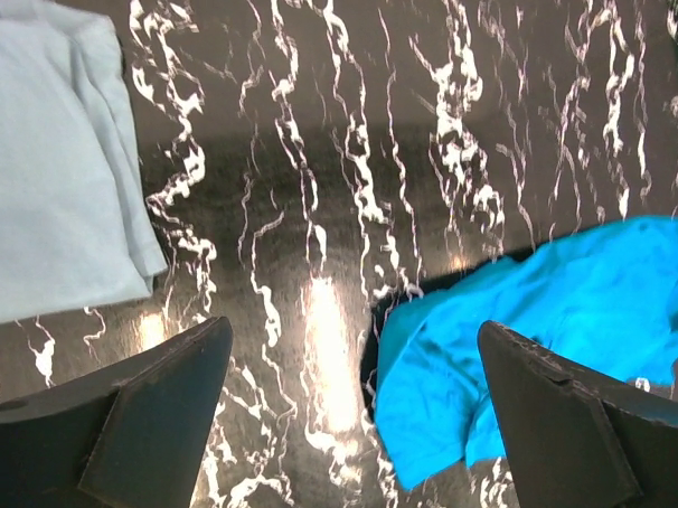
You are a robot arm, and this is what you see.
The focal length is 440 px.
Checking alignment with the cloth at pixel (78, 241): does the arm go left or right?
Left.
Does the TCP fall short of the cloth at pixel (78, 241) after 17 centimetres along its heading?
Nope.
